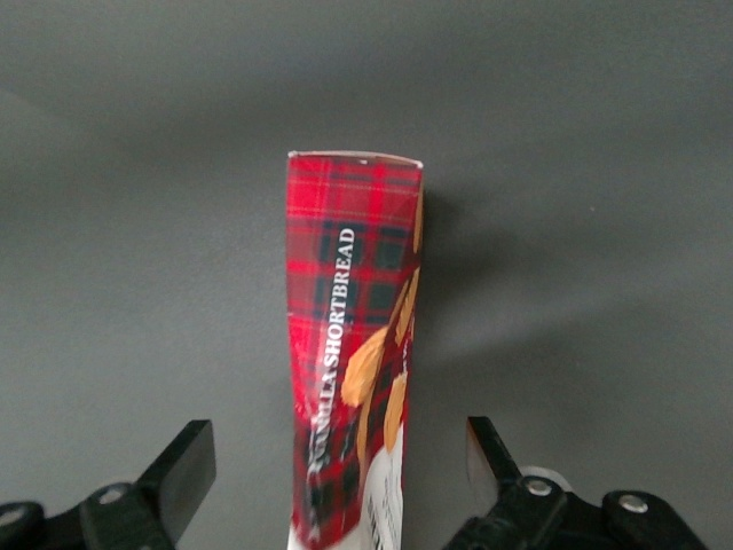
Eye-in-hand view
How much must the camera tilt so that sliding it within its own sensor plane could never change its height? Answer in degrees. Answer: about 6°
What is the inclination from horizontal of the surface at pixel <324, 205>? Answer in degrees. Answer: about 2°
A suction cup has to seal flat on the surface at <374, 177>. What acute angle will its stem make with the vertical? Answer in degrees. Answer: about 23°
